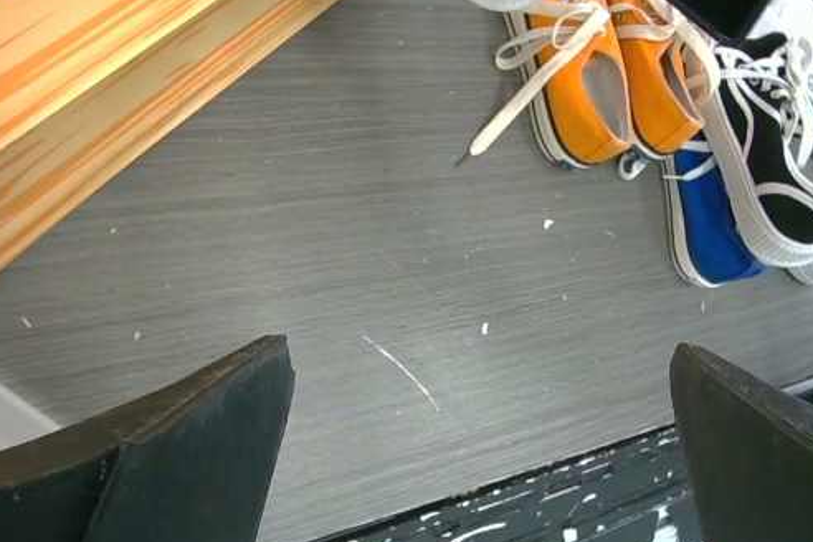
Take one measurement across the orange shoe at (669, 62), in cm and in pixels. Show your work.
Real span ≈ 7.0 cm
Opposite edges: (624, 67), (713, 59)
Span in the image = √((713 - 624)² + (67 - 59)²) = 89 px
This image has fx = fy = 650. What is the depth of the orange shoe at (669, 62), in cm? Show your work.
Distance = focal length × real span / span in the image = 650 × 7.0 / 89 = 51.1 cm
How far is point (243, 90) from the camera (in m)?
0.438
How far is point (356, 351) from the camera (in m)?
0.453
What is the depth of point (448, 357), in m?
0.486
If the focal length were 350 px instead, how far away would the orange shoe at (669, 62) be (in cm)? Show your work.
Distance = focal length × real span / span in the image = 350 × 7.0 / 89 = 27.5 cm
